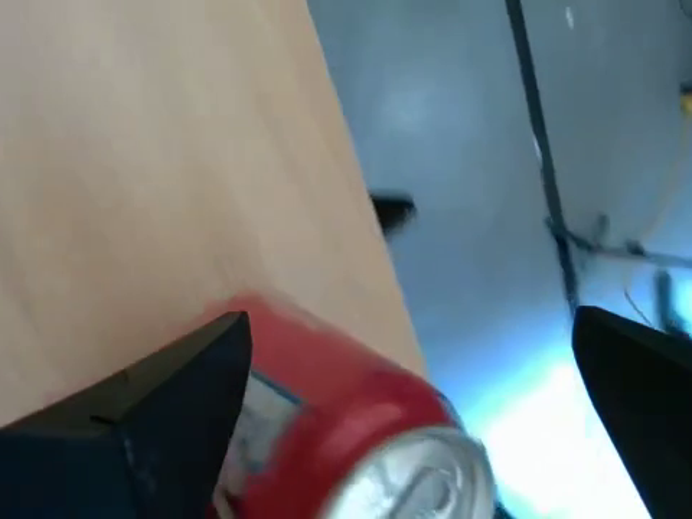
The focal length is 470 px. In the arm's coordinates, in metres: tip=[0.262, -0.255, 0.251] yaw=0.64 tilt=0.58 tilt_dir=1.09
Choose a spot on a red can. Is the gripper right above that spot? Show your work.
Red can: at (336, 418)
Going straight down, the gripper lands at: (262, 276)
Gap right in the image ≈ -0.013 m, after correcting for the viewing angle (in raw pixels, the point is right of the landing spot)
Gap up in the image ≈ -0.022 m
Image right, in the arm's axes = (cos(yaw), sin(yaw)) = (cos(0.64), sin(0.64)) = (0.802, 0.597)
Image up, in the arm's axes = (-sin(yaw), cos(yaw)) = (-0.597, 0.802)
Move = gap right × image right + gap up × image up = -0.013 × (0.802, 0.597) + (-0.022) × (-0.597, 0.802) = (0.003, -0.025) m
New position = tip + move = (0.262, -0.255) + (0.003, -0.025) = (0.265, -0.280) m
Distance to move = √(0.003² + (-0.025)²) = 0.025 m
Lined up (within 0.02 m)? 0.025 ≥ 0.02, so no
